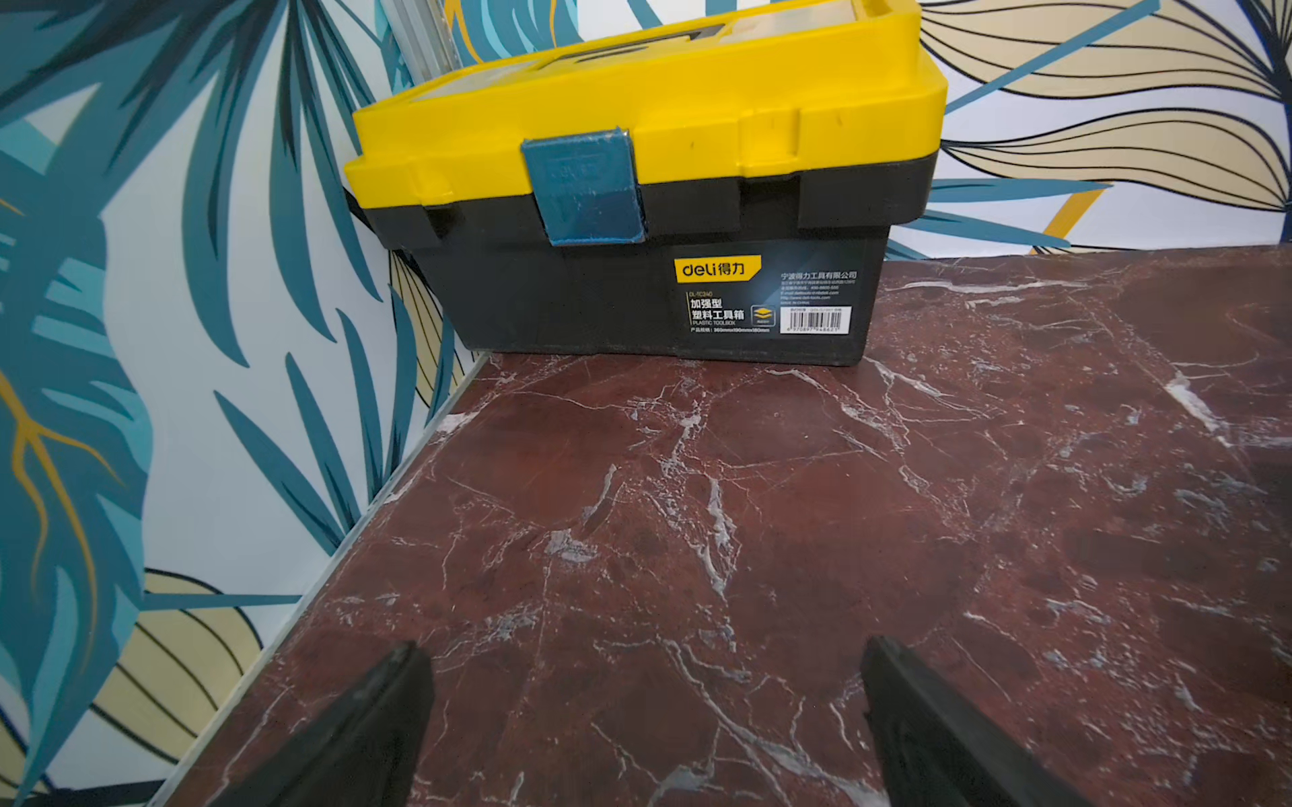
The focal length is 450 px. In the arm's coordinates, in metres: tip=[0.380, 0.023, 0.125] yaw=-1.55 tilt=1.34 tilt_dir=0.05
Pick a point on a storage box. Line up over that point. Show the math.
Storage box: pixel (648, 191)
Where the gripper would land: (687, 792)
Offset right in the image ≈ 0.005 m, after correcting for the viewing angle (in raw pixels, the point is left of the landing spot)
Offset up in the image ≈ 0.219 m
Image right, in the arm's axes = (cos(yaw), sin(yaw)) = (cos(-1.55), sin(-1.55)) = (0.021, -1.000)
Image up, in the arm's axes = (-sin(yaw), cos(yaw)) = (1.000, 0.021)
Move = offset right * image right + offset up * image up = 0.005 * (0.021, -1.000) + 0.219 * (1.000, 0.021) = (0.219, 0.000) m
Goal = tip + move = (0.380, 0.023) + (0.219, 0.000) = (0.599, 0.023) m
Distance to move = sqrt(0.219^2 + 0.000^2) = 0.219 m
Lined up before moving (within 0.02 m)? 0.219 >= 0.02, so no
